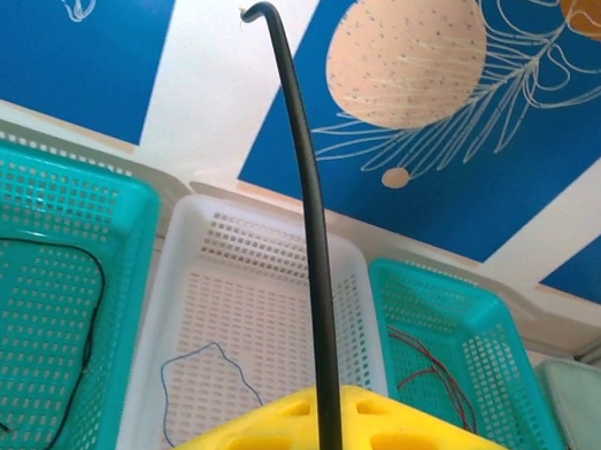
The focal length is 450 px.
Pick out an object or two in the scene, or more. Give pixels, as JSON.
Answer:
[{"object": "black cable", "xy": [309, 196]}]

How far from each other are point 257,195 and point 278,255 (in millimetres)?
89

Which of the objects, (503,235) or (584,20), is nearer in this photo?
(584,20)

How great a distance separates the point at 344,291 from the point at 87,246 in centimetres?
33.2

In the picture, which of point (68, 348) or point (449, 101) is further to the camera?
point (449, 101)

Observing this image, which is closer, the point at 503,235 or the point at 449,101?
the point at 449,101

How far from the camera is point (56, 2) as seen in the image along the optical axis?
0.45m

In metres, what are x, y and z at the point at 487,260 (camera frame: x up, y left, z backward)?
(-0.057, -0.302, -0.710)

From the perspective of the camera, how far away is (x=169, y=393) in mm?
494

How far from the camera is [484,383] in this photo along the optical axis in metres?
0.67

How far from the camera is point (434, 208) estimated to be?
634 mm

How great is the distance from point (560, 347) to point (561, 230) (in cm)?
37.8

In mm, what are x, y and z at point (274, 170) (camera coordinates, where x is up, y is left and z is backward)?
(69, 33, -586)

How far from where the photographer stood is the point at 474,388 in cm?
68.1

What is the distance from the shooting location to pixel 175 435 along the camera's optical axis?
46.5 centimetres

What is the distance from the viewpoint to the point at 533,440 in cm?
57.3

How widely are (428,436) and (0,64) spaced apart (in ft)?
1.87

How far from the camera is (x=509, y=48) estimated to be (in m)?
0.47
